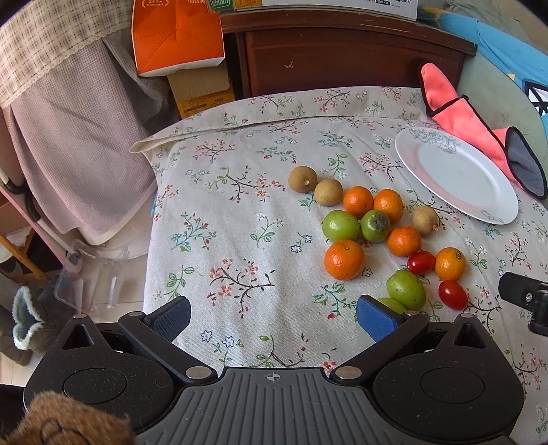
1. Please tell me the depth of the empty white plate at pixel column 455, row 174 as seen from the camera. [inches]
approximately 10.9 in
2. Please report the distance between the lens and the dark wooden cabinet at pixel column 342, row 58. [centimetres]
approximately 33.5 cm
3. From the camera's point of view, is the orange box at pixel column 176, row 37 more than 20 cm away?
yes
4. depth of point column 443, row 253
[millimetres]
approximately 187 mm
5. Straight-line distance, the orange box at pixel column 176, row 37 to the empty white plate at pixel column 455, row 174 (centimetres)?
approximately 50.7 cm
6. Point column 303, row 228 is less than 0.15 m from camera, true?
no
